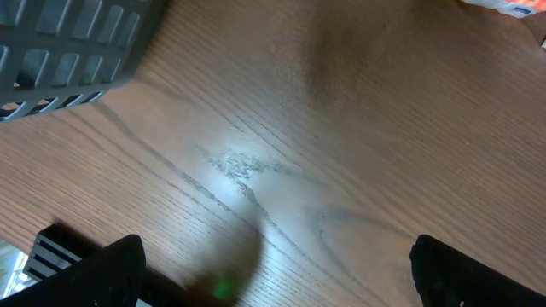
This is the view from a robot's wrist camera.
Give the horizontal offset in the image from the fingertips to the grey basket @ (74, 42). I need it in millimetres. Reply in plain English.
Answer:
The horizontal offset in the image from the tool tip to the grey basket @ (74, 42) is 115 mm to the left.
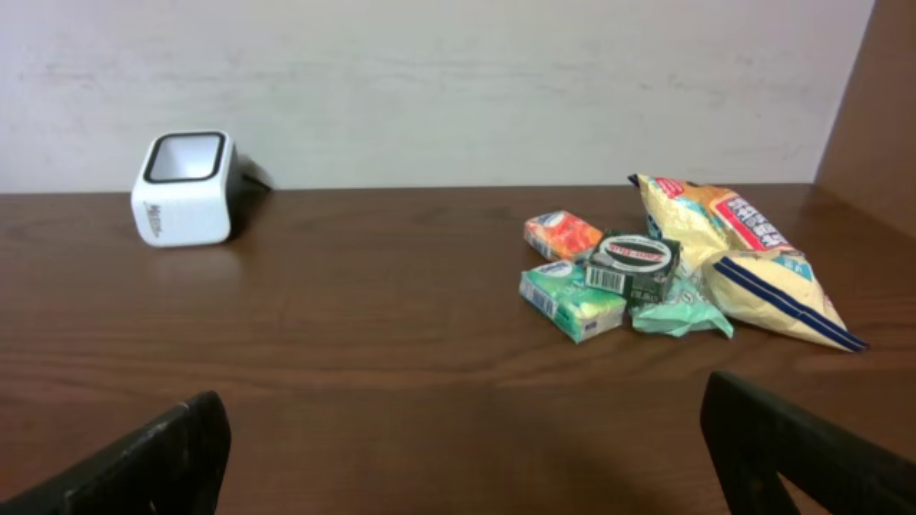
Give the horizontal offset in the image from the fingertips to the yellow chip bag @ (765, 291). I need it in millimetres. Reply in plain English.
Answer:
The horizontal offset in the image from the tool tip to the yellow chip bag @ (765, 291) is 229 mm to the right.
